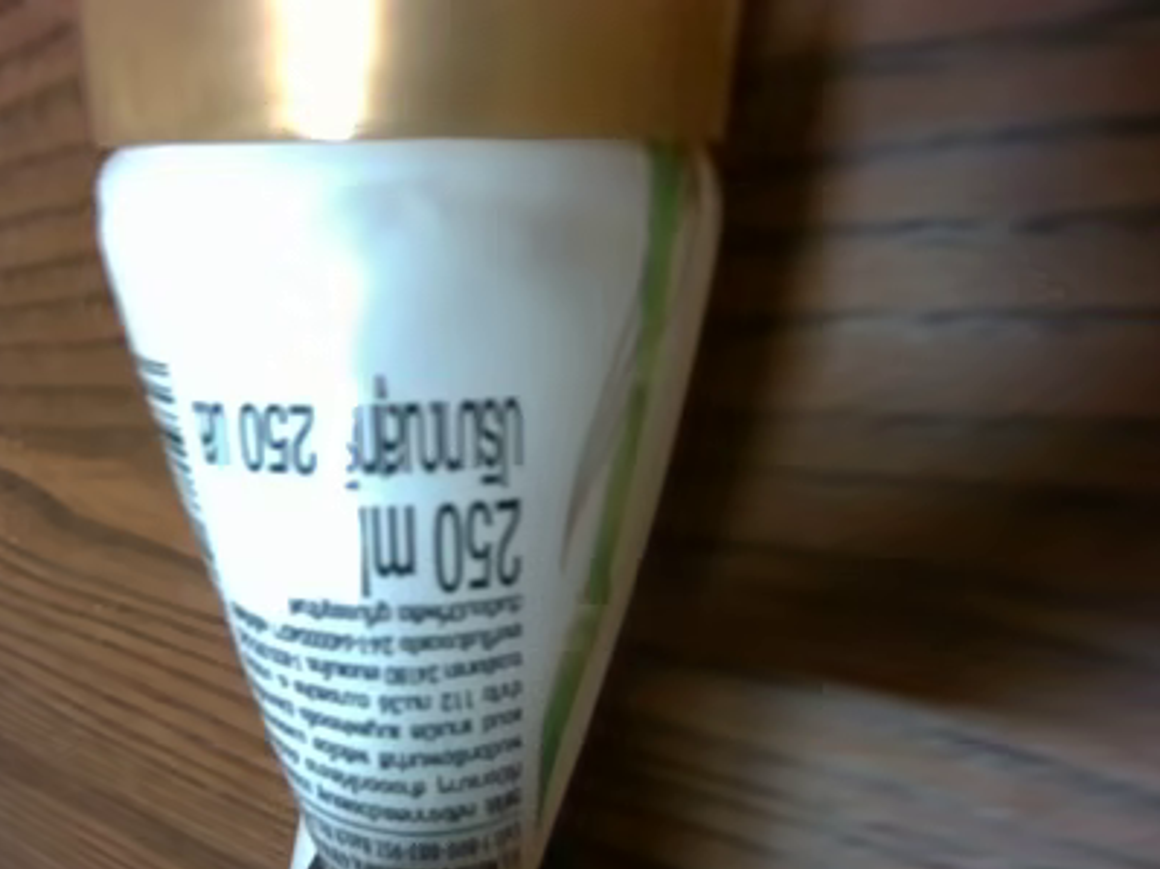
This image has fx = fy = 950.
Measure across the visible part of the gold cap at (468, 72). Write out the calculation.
Real size ~ 4.4 cm
Endpoints: (85, 72), (731, 72)
Size in the image = 731 - 85 = 646 px
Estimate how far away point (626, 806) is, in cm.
12.0
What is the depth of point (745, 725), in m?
0.11
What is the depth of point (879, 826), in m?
0.10
